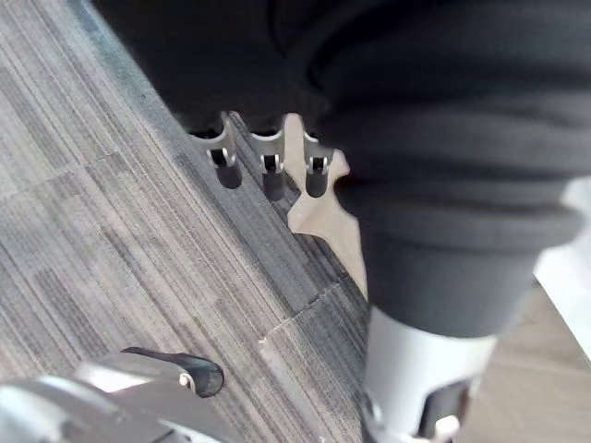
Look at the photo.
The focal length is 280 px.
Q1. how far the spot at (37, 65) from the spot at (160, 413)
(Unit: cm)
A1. Straight line: 68 centimetres.

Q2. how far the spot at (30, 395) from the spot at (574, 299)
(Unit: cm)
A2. Straight line: 35 centimetres.

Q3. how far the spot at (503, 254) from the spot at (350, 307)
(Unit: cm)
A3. Straight line: 60 centimetres.

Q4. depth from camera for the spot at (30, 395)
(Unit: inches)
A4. 5 inches or so.

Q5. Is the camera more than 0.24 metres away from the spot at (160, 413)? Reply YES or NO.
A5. NO.

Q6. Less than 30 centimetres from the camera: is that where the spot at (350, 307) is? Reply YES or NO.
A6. NO.

